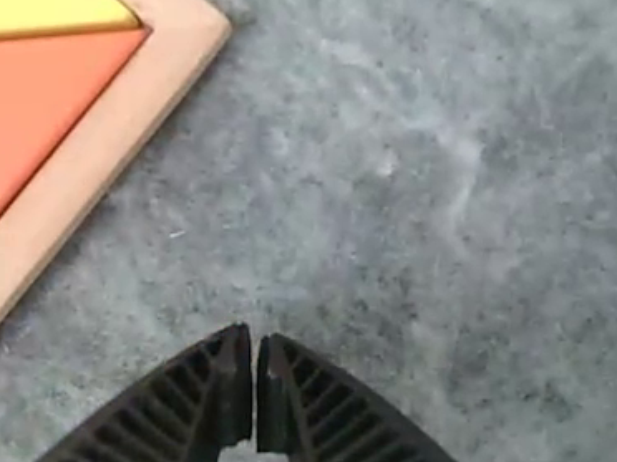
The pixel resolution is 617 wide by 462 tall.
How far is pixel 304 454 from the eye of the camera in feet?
0.33

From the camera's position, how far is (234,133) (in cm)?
14.1

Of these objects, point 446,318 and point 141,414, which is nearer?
point 141,414

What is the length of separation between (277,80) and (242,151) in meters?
0.01

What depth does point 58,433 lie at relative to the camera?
0.14m

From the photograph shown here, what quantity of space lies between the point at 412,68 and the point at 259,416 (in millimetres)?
71

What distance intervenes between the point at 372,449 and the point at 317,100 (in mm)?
69

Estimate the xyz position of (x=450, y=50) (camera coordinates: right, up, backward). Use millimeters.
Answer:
(27, 35, -144)

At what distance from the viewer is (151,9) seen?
13.2 centimetres

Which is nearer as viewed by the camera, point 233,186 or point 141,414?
point 141,414

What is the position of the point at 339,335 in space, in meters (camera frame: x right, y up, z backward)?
(0.006, -0.020, -0.143)

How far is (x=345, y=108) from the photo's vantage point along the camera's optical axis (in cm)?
14.2

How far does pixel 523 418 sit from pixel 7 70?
0.12 m

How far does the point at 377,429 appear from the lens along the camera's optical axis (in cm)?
10.2

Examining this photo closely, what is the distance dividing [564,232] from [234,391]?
0.07m

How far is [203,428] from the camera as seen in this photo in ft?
0.35

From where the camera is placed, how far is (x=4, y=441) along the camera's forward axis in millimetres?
138

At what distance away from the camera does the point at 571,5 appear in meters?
0.15

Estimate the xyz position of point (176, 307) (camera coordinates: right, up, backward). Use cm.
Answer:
(-2.5, -1.4, -14.1)

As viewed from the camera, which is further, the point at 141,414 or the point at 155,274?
the point at 155,274
